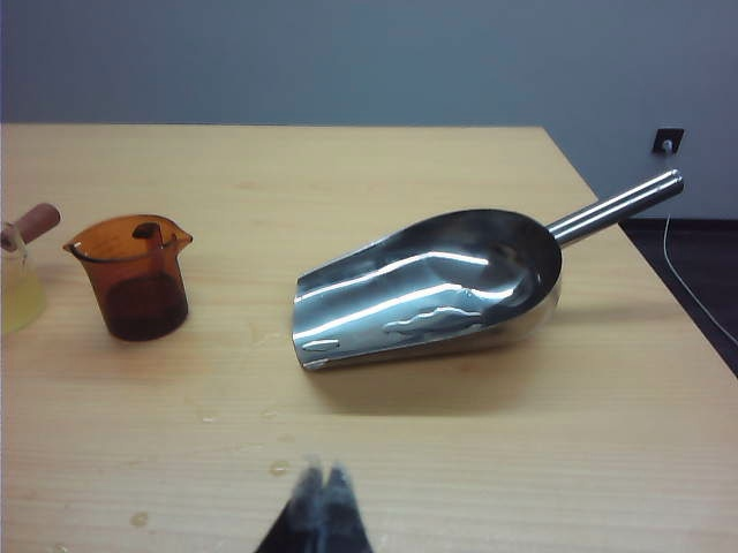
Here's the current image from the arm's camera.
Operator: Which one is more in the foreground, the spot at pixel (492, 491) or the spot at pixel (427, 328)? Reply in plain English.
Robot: The spot at pixel (492, 491) is the nearer one.
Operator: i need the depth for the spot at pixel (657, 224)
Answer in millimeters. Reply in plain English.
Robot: It's roughly 2060 millimetres from the lens.
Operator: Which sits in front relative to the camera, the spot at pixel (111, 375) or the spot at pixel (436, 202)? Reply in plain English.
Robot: Looks like the spot at pixel (111, 375).
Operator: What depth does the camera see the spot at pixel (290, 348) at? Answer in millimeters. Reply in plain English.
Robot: Maybe 326 millimetres.
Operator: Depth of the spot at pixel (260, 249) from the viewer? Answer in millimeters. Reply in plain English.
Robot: I'd estimate 426 millimetres.
